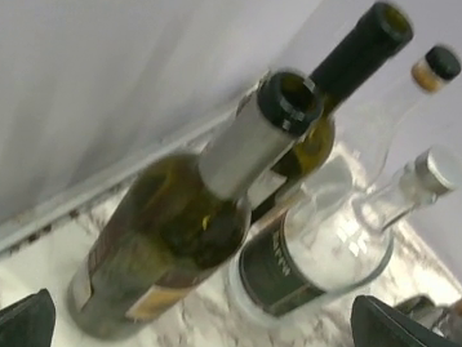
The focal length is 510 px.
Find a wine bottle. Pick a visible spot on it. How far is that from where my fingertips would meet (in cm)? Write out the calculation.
Where the fingertips would meet: at (202, 306), depth: about 14.9 cm
Wine bottle: at (178, 223), depth: about 27.5 cm
Ahead = object depth - fingertip depth = 27.5 - 14.9 = 12.6 cm
Right of the fingertips: about -1.8 cm
Down from the fingertips: about -2.9 cm
Distance = sqrt(ahead^2 + right^2 + down^2) = sqrt(12.6^2 + (-1.8)^2 + (-2.9)^2) = 13.1 cm
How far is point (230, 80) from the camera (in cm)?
60.2
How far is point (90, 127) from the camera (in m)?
0.416
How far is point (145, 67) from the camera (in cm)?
39.4
